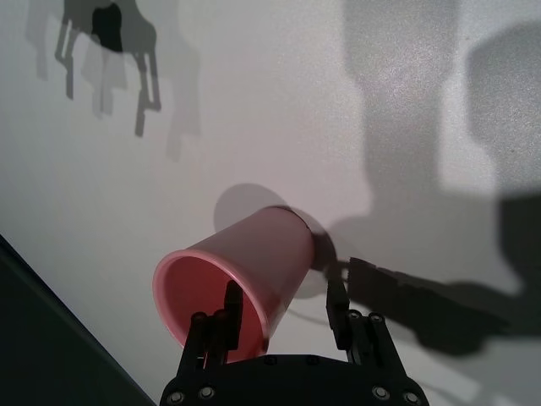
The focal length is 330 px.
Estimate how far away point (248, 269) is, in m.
0.146
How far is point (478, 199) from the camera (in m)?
0.160
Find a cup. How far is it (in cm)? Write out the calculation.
Position in the image: (254, 263)
Opposite edges: (215, 233), (268, 341)
Span in pixels = sqrt((268 - 215)**2 + (341 - 233)**2) = 120 px
Actual span ~ 5.8 cm
Distance = focal length * actual span / span in pixels = 330 * 5.8 / 120 = 15.9 cm
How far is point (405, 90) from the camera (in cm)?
16.1
